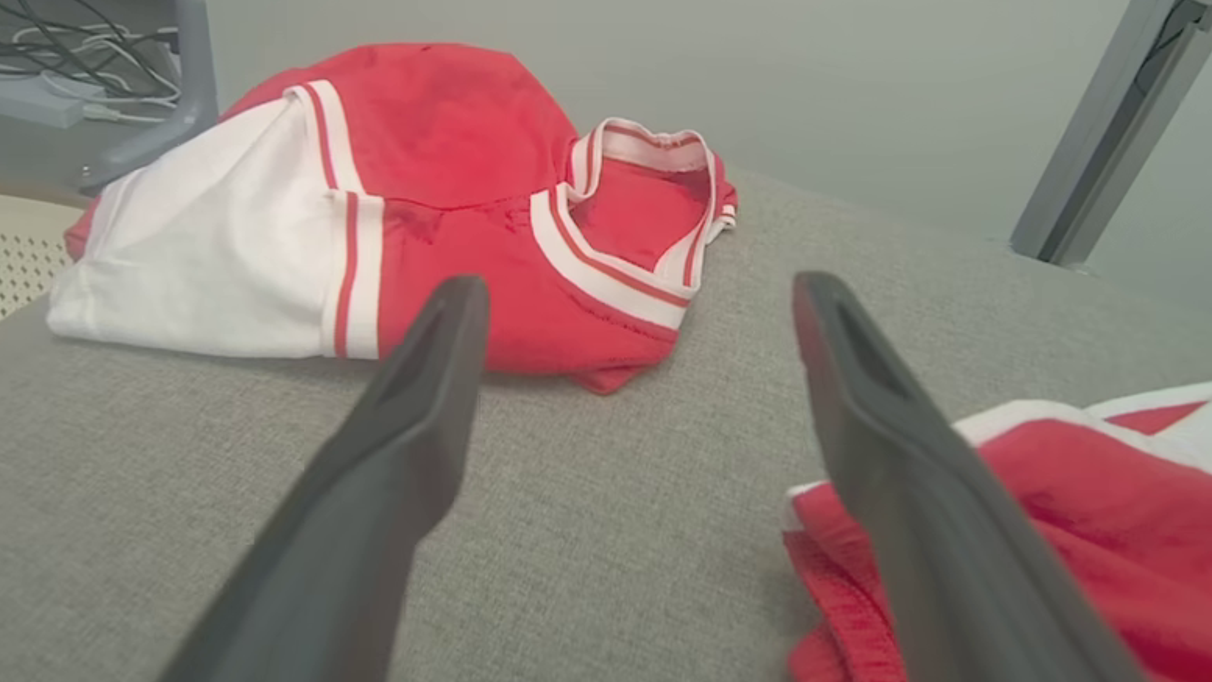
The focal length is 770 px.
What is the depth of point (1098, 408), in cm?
29.6
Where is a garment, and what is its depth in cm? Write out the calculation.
Location: (393, 174)
Opposite edges: (121, 179), (717, 236)
Apparent span = sqrt((717 - 121)^2 + (236 - 179)^2) = 599 px
True span ≈ 23.5 cm
Depth = focal length * true span / apparent span = 770 * 23.5 / 599 = 30.2 cm
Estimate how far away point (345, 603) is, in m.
0.062
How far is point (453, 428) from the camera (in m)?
0.085
